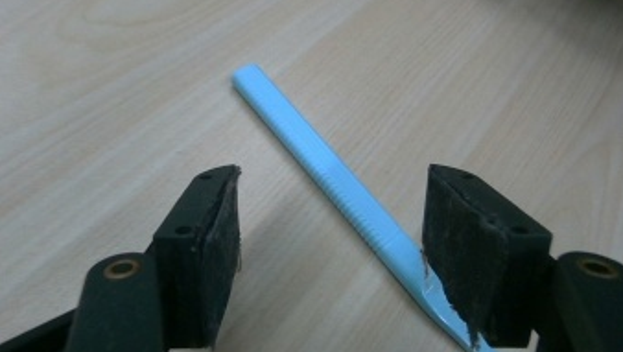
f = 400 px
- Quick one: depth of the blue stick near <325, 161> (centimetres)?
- approx. 14.3 centimetres
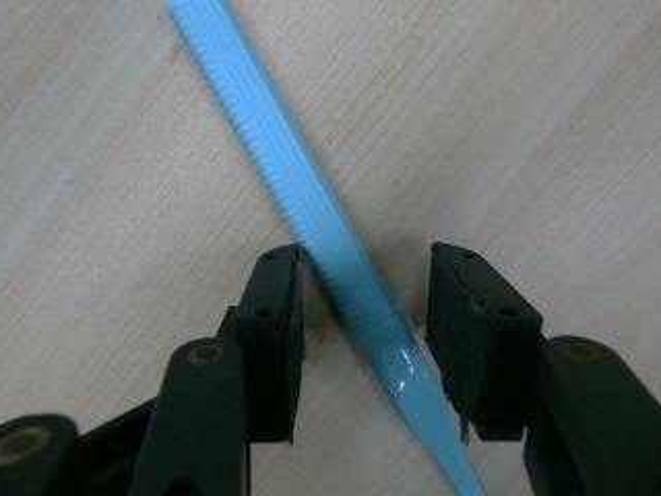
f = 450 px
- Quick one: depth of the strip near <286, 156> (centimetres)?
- approx. 9.9 centimetres
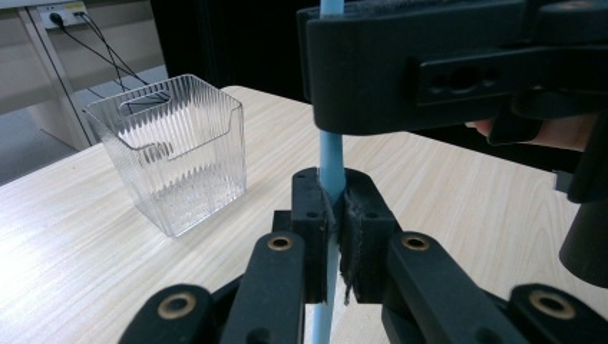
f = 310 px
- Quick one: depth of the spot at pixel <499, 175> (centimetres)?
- approx. 38.5 centimetres
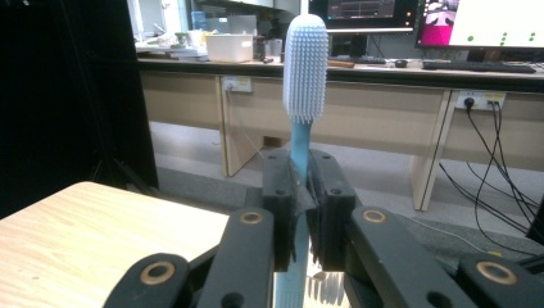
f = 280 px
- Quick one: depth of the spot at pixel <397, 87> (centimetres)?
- approx. 125.4 centimetres
